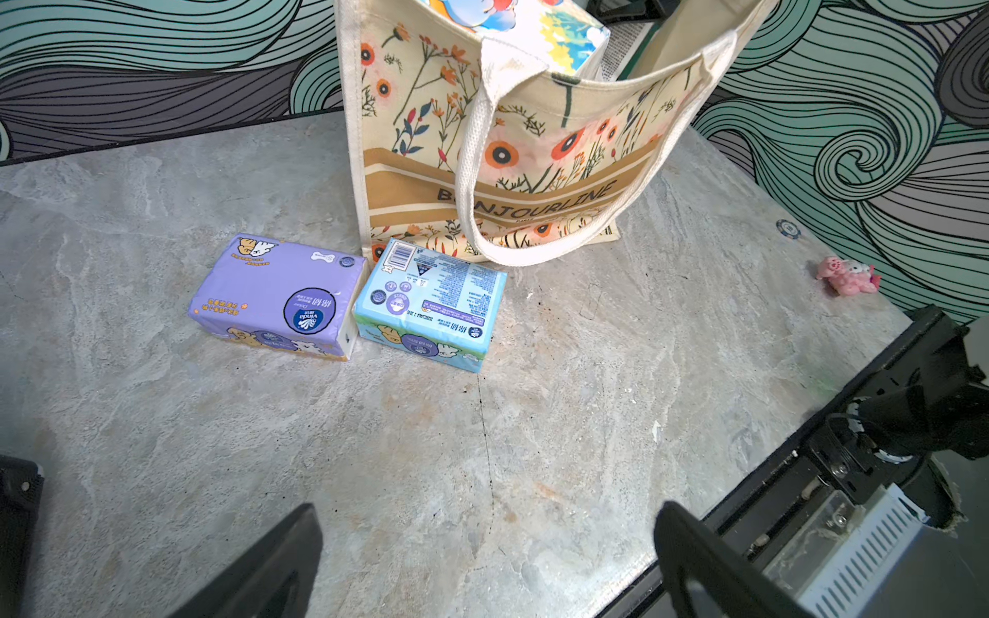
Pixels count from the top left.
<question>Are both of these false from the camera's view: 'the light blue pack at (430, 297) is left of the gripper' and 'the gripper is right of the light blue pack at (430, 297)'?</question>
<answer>No.</answer>
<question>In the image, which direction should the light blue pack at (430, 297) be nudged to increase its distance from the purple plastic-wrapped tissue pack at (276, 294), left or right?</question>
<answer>Right.</answer>
